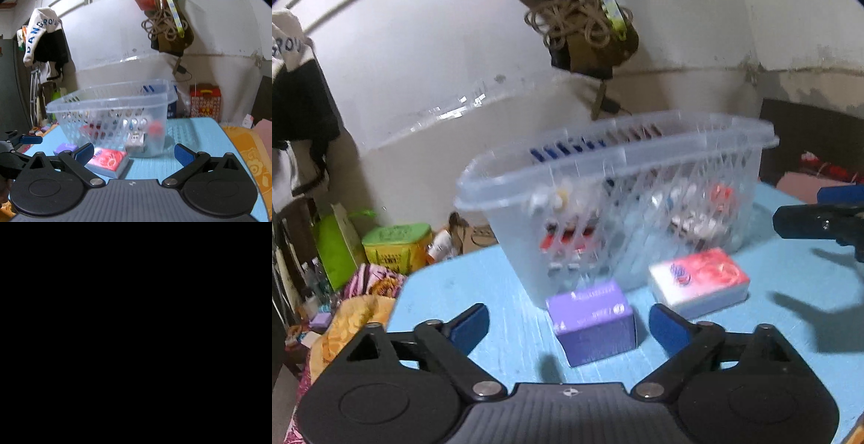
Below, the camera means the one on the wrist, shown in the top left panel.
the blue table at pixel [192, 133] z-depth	29.7 cm
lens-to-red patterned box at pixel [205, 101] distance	88.3 cm
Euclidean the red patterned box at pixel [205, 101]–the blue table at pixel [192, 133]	73.3 cm
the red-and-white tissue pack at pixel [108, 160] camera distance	20.8 cm
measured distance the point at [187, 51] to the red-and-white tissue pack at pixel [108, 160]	94.7 cm
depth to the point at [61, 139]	35.1 cm
